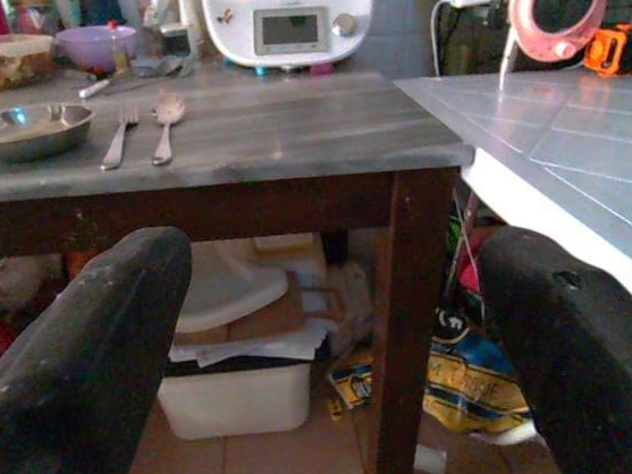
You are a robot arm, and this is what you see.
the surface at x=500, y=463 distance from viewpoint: 34in
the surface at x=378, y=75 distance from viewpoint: 26in
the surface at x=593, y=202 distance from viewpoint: 13in
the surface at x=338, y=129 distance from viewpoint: 19in
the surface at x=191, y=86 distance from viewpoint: 26in
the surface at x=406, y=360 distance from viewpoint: 23in
